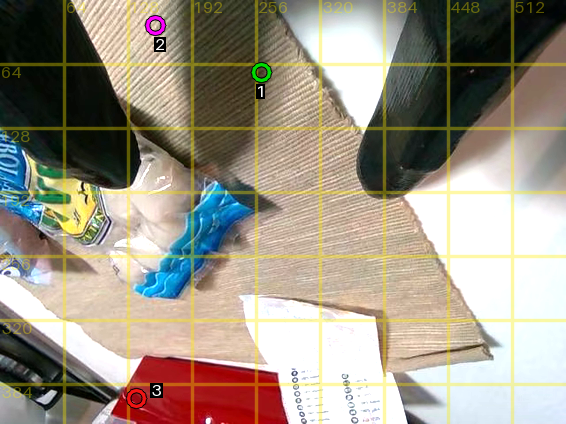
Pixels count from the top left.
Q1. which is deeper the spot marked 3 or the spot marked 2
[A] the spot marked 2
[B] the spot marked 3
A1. B

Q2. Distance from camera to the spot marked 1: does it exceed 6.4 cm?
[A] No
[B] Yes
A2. B

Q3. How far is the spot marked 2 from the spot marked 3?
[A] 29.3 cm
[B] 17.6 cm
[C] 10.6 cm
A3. A

